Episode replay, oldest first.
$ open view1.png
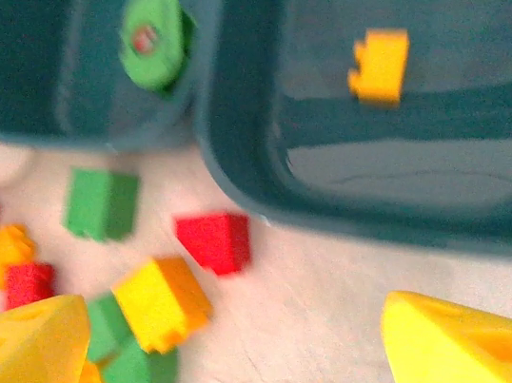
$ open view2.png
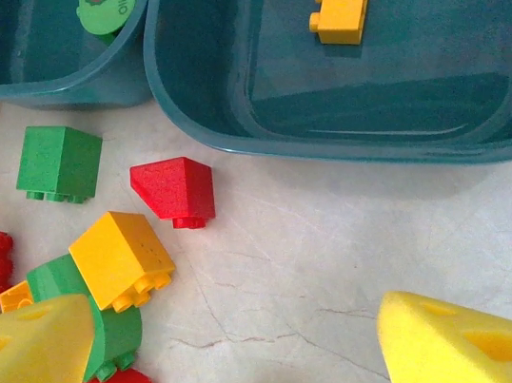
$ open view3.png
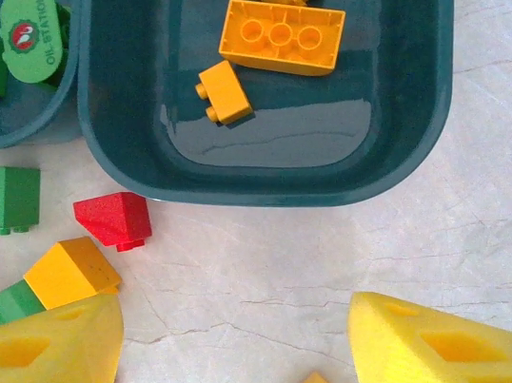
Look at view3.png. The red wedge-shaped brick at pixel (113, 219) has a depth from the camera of 8.3 inches.
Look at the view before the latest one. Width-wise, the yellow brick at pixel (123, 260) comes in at 1.7 inches.
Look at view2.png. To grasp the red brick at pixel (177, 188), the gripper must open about 1.5 inches.
